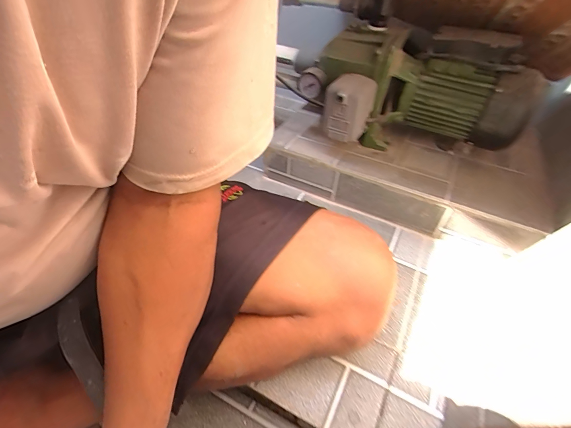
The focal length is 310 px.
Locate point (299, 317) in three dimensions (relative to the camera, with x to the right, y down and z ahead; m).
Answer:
(0.014, 0.102, 0.310)

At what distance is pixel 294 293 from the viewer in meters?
0.30

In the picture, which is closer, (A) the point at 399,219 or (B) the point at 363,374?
(B) the point at 363,374

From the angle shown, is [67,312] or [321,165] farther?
[321,165]

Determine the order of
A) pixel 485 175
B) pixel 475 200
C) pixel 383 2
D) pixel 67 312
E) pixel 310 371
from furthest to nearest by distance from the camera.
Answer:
pixel 475 200 → pixel 485 175 → pixel 383 2 → pixel 310 371 → pixel 67 312

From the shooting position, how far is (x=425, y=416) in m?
0.37

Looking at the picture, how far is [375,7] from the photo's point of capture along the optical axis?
1.773 feet

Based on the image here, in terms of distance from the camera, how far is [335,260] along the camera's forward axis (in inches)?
12.17

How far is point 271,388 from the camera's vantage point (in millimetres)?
382

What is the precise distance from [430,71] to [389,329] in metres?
0.42

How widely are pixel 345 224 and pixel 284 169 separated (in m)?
0.32

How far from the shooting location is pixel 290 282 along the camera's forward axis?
0.30m

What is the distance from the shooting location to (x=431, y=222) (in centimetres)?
54.6

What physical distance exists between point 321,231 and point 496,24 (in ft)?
1.70

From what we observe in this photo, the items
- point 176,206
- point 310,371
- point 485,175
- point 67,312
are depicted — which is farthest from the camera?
point 485,175

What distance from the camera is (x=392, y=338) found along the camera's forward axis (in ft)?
1.43

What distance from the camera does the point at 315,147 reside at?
1.991 feet

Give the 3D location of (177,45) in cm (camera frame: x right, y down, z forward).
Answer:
(-6.2, -9.7, 17.9)

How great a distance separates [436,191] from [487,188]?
18.4 cm

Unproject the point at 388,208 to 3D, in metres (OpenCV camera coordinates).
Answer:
(0.188, -0.010, 0.569)

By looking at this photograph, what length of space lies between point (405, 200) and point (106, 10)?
0.51m

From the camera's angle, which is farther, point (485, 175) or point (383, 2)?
point (485, 175)

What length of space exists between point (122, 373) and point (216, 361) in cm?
8.5
